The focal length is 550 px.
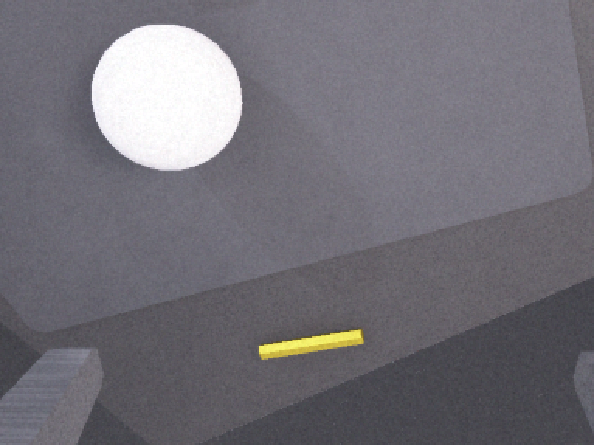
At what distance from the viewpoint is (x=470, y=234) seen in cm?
27.6

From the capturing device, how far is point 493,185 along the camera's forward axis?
0.845 feet

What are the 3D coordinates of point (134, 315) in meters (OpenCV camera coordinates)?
(-0.093, 0.053, 0.330)

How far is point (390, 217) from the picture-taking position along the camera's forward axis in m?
0.274

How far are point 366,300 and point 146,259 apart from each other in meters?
0.121

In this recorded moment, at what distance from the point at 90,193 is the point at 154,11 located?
0.100 metres

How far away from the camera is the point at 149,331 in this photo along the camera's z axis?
0.335 meters

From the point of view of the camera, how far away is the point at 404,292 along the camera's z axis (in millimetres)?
300

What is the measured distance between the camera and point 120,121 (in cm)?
20.0

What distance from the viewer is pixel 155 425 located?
1.253ft

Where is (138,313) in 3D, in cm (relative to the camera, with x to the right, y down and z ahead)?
(-9.0, 5.2, 32.9)

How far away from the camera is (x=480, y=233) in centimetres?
27.5
